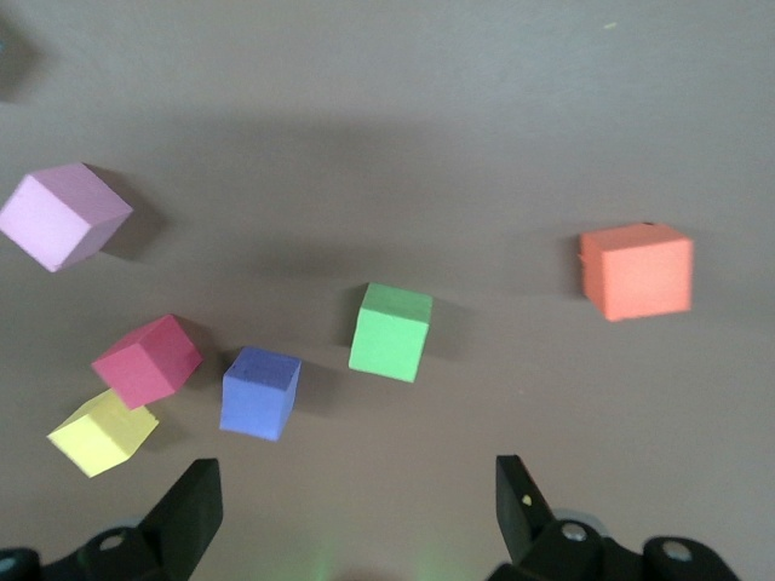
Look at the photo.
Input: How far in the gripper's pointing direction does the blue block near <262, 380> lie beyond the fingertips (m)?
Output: It's 0.271 m.
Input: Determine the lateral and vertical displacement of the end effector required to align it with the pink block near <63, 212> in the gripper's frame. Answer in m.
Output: The in-plane displacement from the gripper axis to the pink block near <63, 212> amounts to 0.253 m to the left and 0.099 m up.
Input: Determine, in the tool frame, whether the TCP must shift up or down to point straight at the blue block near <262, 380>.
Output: In the gripper's frame, the vertical direction toward the blue block near <262, 380> is down.
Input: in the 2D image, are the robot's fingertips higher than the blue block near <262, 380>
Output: No.
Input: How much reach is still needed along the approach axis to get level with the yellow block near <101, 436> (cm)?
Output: Still 29.7 cm.
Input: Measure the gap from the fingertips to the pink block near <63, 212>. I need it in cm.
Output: Estimated at 35.6 cm.
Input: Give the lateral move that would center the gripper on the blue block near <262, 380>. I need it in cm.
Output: Looks like 10.7 cm to the left.
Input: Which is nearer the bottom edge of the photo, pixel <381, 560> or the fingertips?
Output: Pixel <381, 560> is nearer the bottom of the photo than the fingertips.
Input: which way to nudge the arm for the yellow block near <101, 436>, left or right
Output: Pretty sure it's left.
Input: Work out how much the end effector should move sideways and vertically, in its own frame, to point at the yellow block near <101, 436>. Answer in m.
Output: Go 0.280 m to the left and 0.121 m down.
